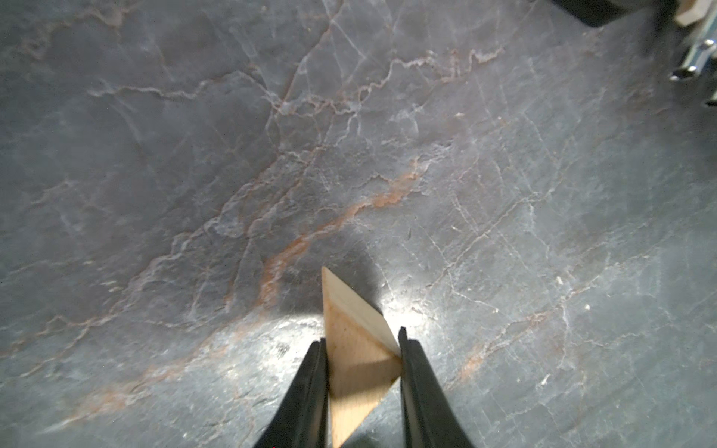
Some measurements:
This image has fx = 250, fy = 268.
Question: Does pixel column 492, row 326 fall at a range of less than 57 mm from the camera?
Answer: No.

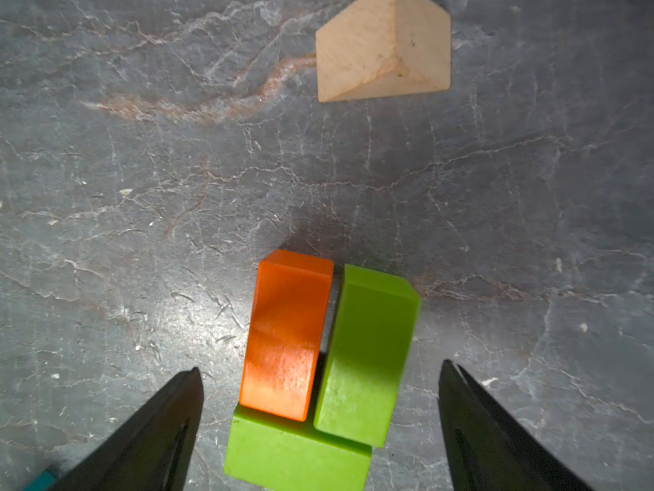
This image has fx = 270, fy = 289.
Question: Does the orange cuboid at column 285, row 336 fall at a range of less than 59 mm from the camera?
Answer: No.

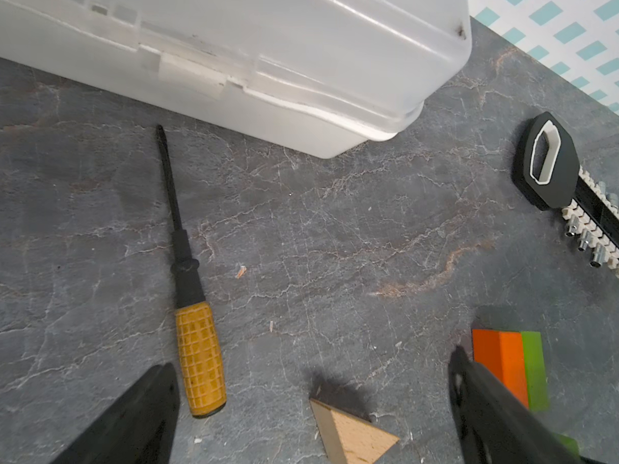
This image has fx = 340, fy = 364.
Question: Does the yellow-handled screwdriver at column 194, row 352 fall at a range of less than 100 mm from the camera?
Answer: No.

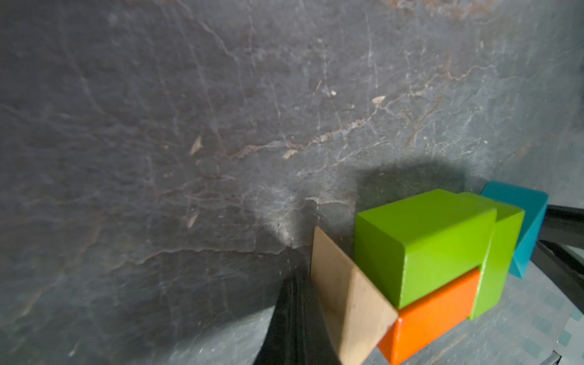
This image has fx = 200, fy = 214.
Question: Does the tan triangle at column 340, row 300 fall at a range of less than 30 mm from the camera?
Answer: No.

